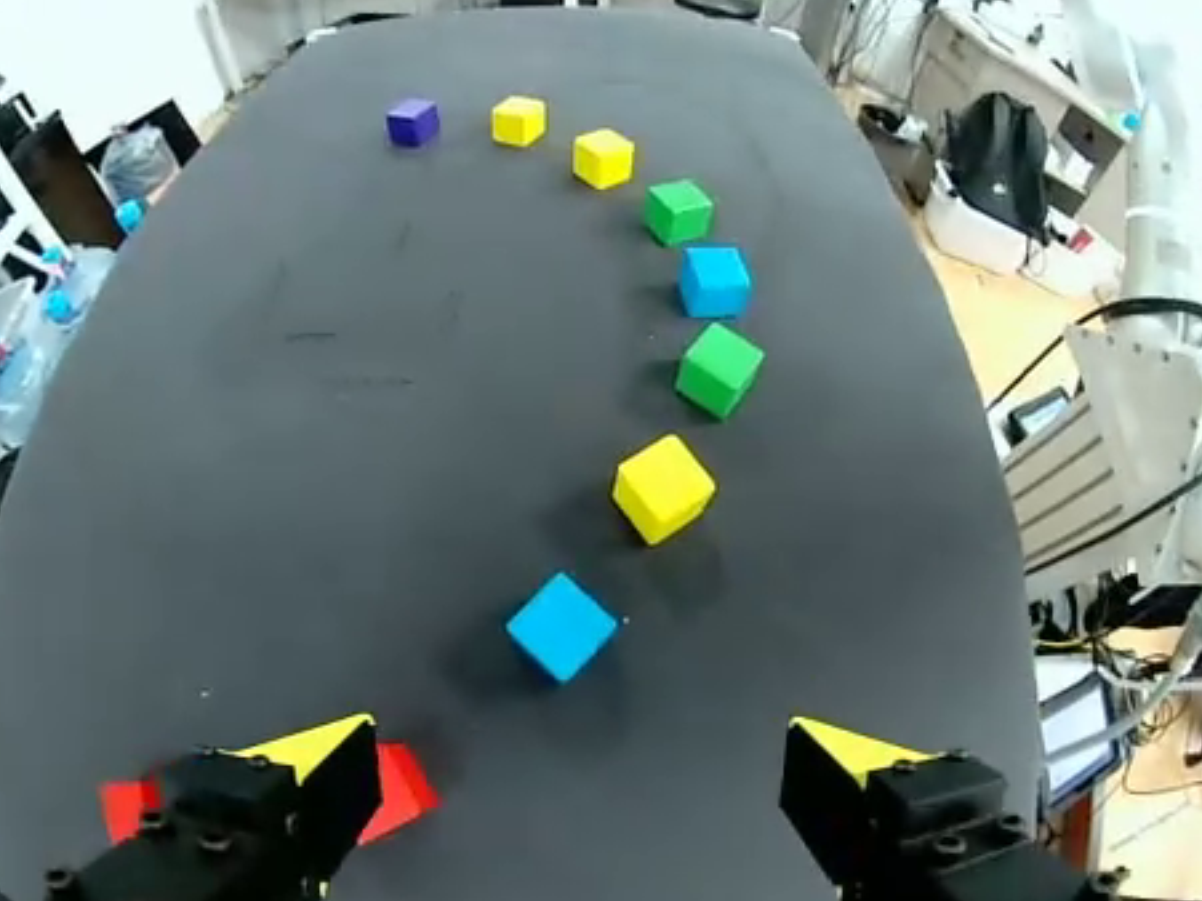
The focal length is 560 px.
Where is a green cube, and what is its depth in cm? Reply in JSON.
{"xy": [718, 369], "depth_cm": 25.0}
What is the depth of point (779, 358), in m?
0.292
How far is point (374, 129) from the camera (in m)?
0.384
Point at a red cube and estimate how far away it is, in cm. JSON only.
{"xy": [398, 790], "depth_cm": 18.1}
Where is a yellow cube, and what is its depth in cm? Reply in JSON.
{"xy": [662, 491], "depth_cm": 22.6}
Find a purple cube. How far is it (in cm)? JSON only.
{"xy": [409, 123], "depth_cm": 34.6}
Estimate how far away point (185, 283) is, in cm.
31.4
